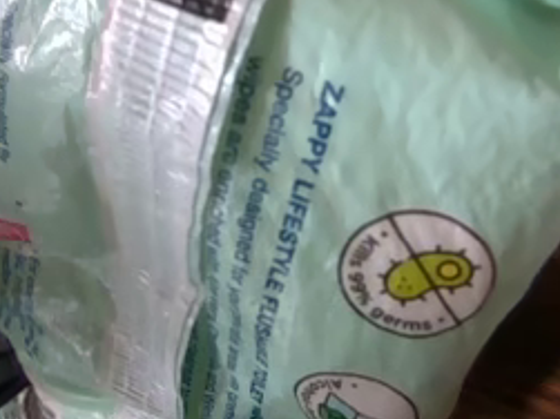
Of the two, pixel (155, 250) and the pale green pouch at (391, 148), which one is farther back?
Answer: I'd go with pixel (155, 250).
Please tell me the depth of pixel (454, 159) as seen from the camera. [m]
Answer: The camera is 0.061 m from pixel (454, 159).
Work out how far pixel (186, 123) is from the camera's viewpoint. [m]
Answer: The camera is 0.070 m from pixel (186, 123).
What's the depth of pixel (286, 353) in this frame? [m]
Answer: The camera is 0.078 m from pixel (286, 353).
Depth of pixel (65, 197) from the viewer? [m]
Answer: Its depth is about 0.089 m.
